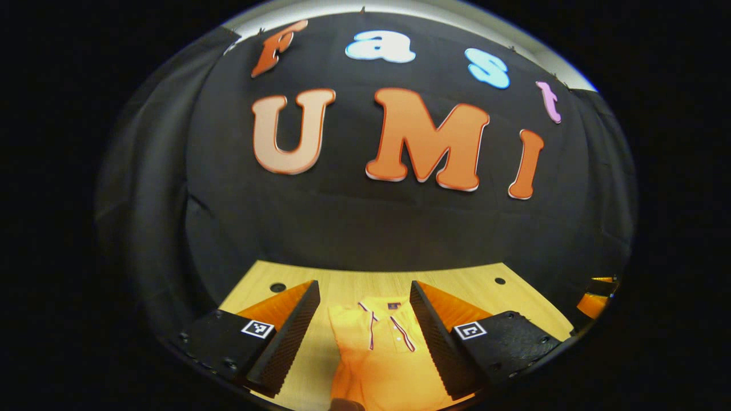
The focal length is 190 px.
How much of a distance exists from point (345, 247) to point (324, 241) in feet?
0.249

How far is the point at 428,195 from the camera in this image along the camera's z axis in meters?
0.557

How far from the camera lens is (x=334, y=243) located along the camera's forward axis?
0.618 meters

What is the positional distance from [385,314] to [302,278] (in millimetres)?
317

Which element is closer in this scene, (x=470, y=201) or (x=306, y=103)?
(x=306, y=103)

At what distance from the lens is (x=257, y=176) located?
52.9cm

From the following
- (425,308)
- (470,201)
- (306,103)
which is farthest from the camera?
(470,201)

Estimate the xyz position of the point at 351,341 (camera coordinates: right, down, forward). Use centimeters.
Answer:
(-3.2, 35.0, 32.2)

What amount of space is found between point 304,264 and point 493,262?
0.840 metres

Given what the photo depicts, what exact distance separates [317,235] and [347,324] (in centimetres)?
34.5

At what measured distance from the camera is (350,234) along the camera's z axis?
606 millimetres

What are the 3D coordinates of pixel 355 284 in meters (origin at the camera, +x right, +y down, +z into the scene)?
(-0.033, 0.289, 0.571)

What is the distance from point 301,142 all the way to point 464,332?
587 millimetres

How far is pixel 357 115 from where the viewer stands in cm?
47.4

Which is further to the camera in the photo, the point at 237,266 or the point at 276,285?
the point at 237,266

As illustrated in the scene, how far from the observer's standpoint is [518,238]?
0.627 m

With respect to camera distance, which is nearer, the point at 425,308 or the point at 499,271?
the point at 425,308

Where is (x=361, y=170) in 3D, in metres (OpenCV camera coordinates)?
(-0.012, -0.132, 0.531)

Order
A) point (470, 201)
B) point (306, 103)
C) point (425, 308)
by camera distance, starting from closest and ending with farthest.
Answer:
point (425, 308)
point (306, 103)
point (470, 201)

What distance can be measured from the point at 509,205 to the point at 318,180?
2.345 ft

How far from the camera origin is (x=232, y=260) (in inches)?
23.89

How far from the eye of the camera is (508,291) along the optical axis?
465 millimetres

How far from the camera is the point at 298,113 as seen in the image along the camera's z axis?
0.471m
